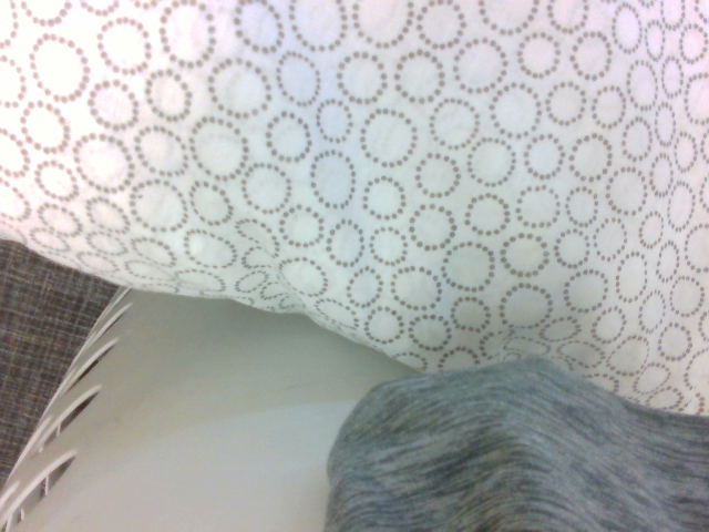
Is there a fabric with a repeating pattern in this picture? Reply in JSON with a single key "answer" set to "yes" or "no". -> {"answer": "yes"}
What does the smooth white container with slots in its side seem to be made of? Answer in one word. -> Plastic
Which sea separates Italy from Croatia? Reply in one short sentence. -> The Adriatic Sea separates Italy from Croatia.
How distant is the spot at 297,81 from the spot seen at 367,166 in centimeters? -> 2.8
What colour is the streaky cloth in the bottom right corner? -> Bluish grey
